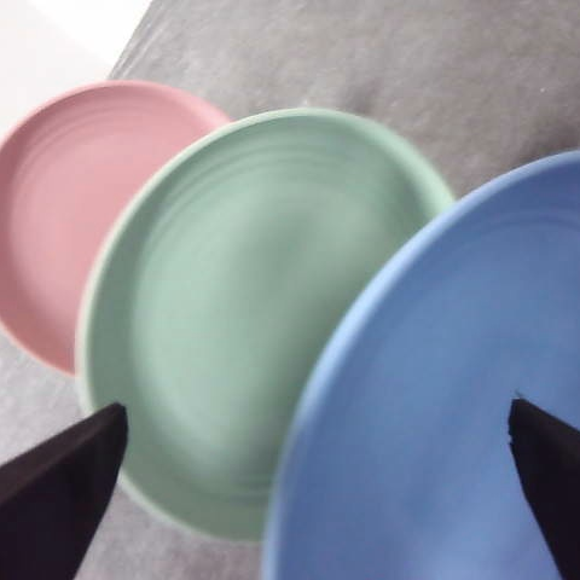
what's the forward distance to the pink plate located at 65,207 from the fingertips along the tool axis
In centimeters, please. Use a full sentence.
Depth-wise, along the approach, the pink plate located at 65,207 lies in front of the fingers by 25.1 centimeters.
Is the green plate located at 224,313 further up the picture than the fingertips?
Yes.
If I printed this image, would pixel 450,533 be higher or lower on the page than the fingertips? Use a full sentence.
Pixel 450,533 is lower in the image.
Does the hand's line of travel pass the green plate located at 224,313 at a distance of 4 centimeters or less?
No.
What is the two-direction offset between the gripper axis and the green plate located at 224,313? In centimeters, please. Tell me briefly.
Go 4.3 centimeters to the left and 2.8 centimeters down.
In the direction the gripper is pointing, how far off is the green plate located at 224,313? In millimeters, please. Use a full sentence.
Counting only the direction the gripper points, the green plate located at 224,313 is ahead of the jaw tips by 122 millimeters.
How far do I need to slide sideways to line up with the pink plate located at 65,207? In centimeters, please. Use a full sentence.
Centering the tool tip on the pink plate located at 65,207 calls for a sideways translation of 16.5 centimeters to the left.
